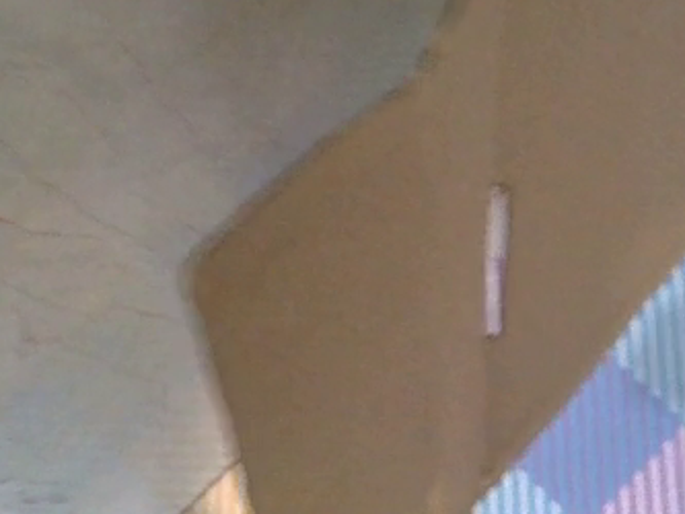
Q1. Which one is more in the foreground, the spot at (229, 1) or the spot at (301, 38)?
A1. The spot at (229, 1).

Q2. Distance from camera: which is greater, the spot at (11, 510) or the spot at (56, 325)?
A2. The spot at (11, 510).

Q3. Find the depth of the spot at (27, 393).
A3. Approx. 19.6 centimeters.

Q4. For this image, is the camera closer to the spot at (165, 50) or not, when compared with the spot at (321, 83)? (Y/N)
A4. Y.

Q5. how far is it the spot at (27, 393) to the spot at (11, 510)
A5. Approx. 6.8 centimeters.

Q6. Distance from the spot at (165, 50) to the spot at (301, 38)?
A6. Approx. 4.1 centimeters.

